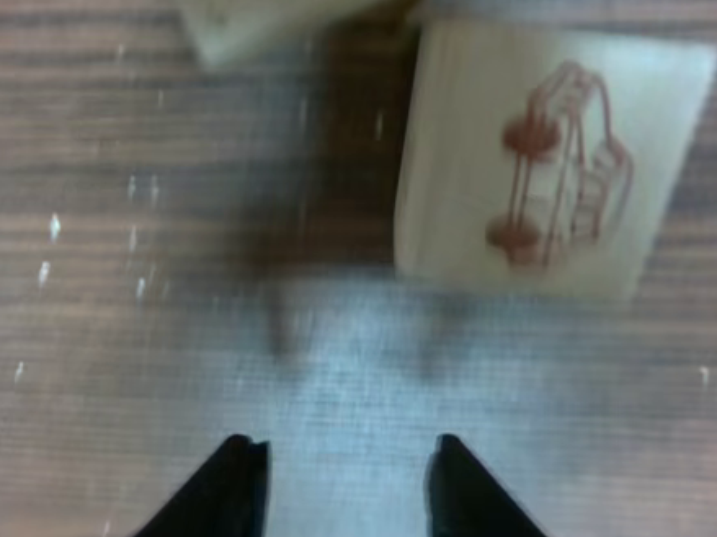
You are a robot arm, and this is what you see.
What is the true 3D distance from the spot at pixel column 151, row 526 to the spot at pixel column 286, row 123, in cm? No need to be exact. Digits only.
6
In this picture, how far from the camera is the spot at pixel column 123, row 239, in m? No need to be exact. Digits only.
0.10
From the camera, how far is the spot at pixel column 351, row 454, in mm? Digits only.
118
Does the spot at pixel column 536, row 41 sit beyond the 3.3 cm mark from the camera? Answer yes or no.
yes
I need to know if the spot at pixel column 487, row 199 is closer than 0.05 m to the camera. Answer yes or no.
no
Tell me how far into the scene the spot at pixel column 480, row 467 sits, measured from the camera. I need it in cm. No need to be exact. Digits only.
8
